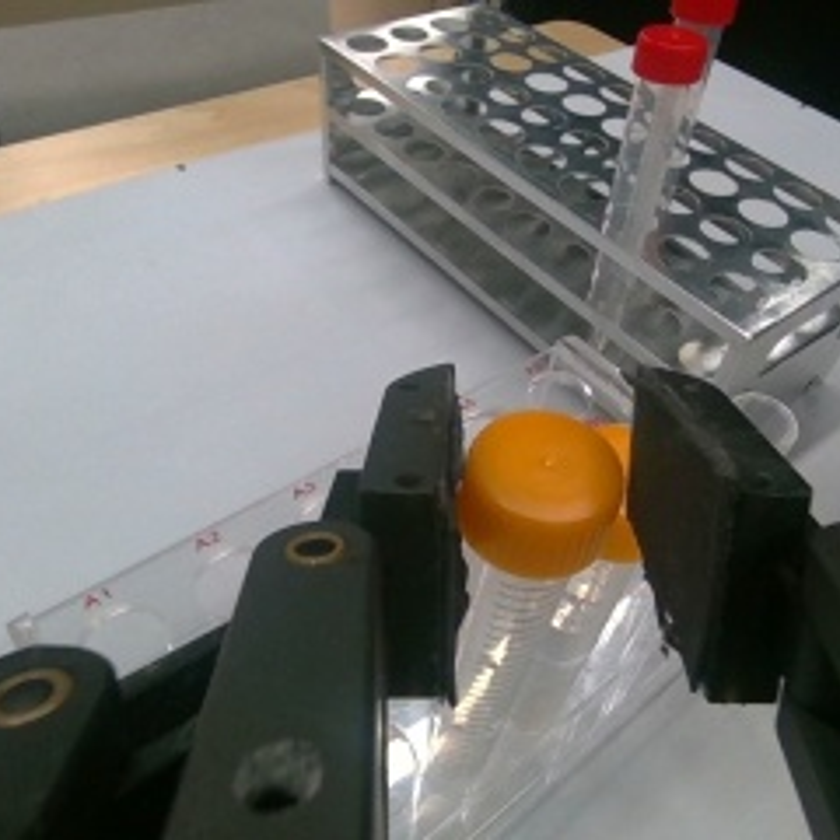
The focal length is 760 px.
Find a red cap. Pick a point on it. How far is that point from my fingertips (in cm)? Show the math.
Where the fingertips would meet: pixel (537, 433), depth ≈ 11.2 cm
Red cap: pixel (673, 47), depth ≈ 21.7 cm
Ahead = object depth - fingertip depth = 21.7 - 11.2 = 10.5 cm
Right of the fingertips ≈ 4.9 cm
Down from the fingertips ≈ -10.9 cm
Distance = √(ahead² + right² + down²) = √(10.5² + 4.9² + (-10.9)²) = 15.9 cm
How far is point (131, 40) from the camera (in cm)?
209.9
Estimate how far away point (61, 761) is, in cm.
5.1
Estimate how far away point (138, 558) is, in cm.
23.8
